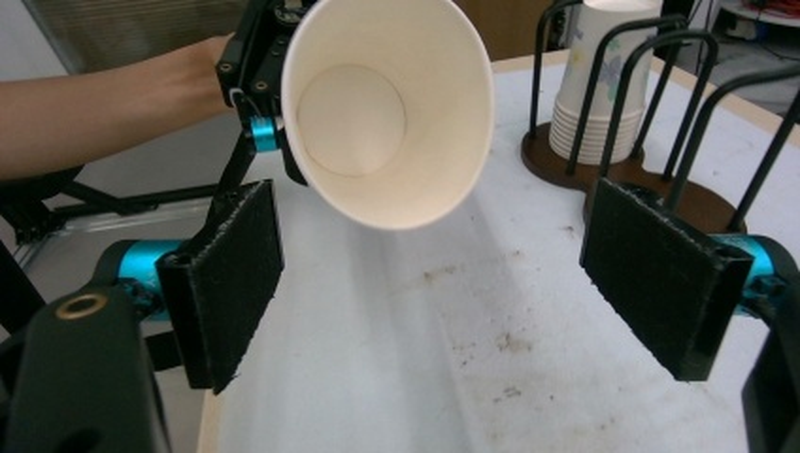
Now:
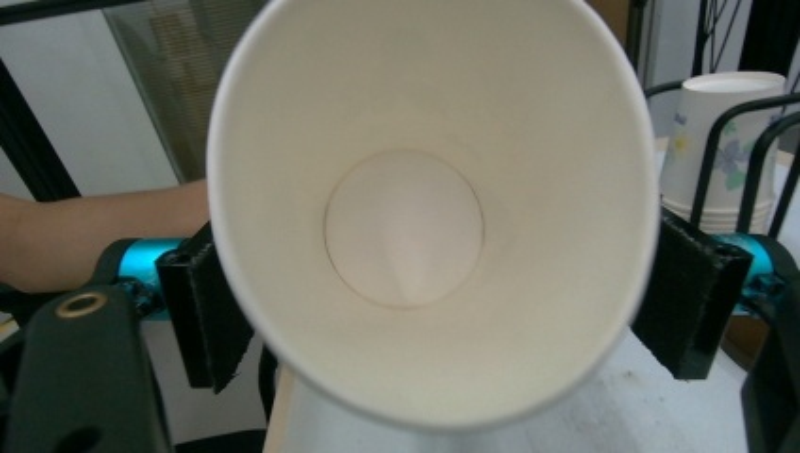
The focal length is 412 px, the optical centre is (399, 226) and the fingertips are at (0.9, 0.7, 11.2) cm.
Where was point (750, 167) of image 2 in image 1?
[620, 80]
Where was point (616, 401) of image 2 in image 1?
[505, 272]
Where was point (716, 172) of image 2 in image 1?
[600, 84]
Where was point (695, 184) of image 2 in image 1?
[583, 93]
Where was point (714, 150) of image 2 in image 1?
[599, 64]
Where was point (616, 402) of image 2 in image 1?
[504, 273]
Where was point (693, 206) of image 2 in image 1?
[580, 114]
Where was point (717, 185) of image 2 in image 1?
[601, 96]
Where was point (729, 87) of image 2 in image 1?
[618, 6]
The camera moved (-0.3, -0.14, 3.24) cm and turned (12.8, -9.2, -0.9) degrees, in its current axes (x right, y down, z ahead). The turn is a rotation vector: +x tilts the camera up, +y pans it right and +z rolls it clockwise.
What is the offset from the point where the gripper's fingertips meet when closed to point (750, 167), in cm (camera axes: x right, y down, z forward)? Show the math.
Match in image 1: (620, 80)
Lens distortion: small
Without the rotation = (620, 80) rotated by (-12.8, 9.2, 0.9) degrees = (700, 172)
Parallax in x = 700 - 750 = -50 px
Pixels from centre = 700 - 399 = 301 px
Depth = (focal length * move right - pixels from centre * move ahead) / parallax = (412 * (-0.3) - 301 * 3.24) / (-50) = (-123.6 - 975.24) / (-50) = -1098.84 / (-50) = 22.0 cm
Right of the camera ~ 19.0 cm
Down from the camera ~ -3.2 cm
Offset = (right, down, depth) - fingertips = (19.0, -3.2, 22.0) - (0.9, 0.7, 11.2) = (18.1, -3.9, 10.8) cm
Would the fingertips close on that exact spot? no
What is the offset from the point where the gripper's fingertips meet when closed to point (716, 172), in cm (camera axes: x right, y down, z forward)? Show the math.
Match in image 1: (600, 84)
Lens distortion: small
Without the rotation = (600, 84) rotated by (-12.8, 9.2, 0.9) degrees = (678, 176)
Parallax in x = 678 - 716 = -38 px
Pixels from centre = 678 - 399 = 279 px
Depth = (focal length * move right - pixels from centre * move ahead) / parallax = (412 * (-0.3) - 279 * 3.24) / (-38) = (-123.6 - 903.96) / (-38) = -1027.56 / (-38) = 27.0 cm
Right of the camera ~ 21.0 cm
Down from the camera ~ -3.6 cm
Offset = (right, down, depth) - fingertips = (21.0, -3.6, 27.0) - (0.9, 0.7, 11.2) = (20.1, -4.3, 15.8) cm
Would the fingertips close on that exact spot? no
